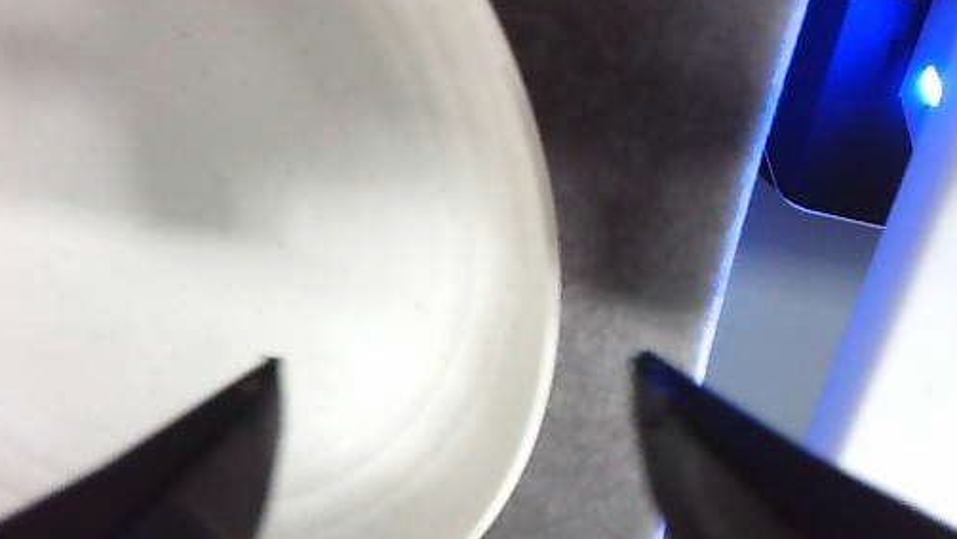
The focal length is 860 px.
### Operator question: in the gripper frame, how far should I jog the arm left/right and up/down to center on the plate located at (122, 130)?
It's 0.063 metres to the left and 0.028 metres up.

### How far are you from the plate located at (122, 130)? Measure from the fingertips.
0.082 metres from the fingertips.

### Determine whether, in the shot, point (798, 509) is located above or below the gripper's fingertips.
Point (798, 509) appears below the gripper's fingertips in the shot.

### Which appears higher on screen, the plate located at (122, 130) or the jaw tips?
In the photo, the plate located at (122, 130) appears higher than the jaw tips.

